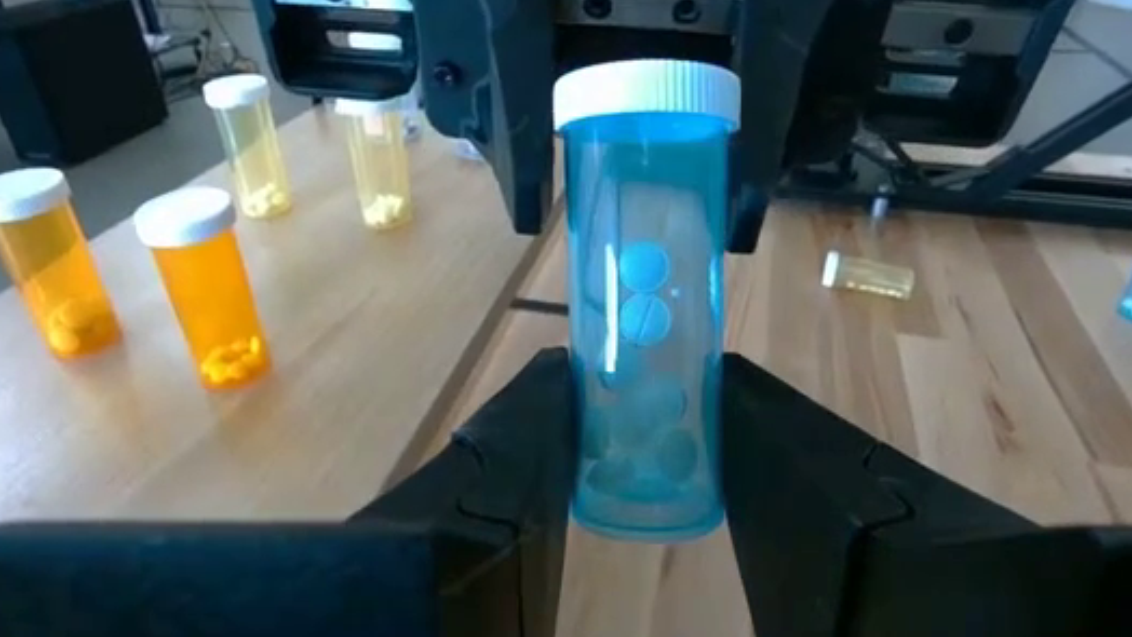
Tip to tip, the yellow bottle at x=16, y=201 measures about 7 centimeters.
